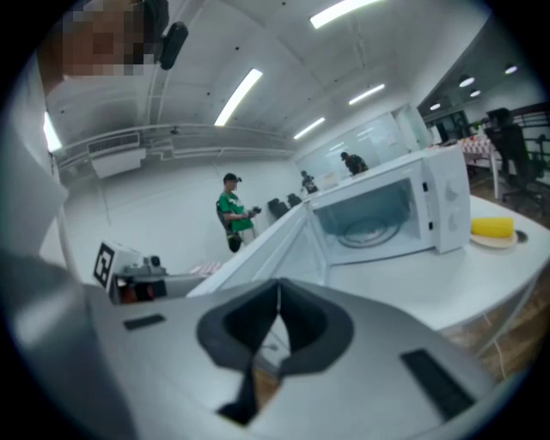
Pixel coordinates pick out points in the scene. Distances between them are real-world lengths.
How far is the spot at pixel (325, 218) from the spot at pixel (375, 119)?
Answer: Roughly 18.0 feet
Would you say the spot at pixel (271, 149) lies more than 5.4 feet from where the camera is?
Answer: Yes
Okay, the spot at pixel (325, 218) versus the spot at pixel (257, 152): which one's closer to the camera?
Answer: The spot at pixel (325, 218)
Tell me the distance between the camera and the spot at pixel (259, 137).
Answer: Roughly 13.9 feet
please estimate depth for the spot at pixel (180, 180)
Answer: Roughly 8.1 feet
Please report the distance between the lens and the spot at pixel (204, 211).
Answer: Roughly 8.9 feet
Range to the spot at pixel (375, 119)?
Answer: Roughly 10.8 feet
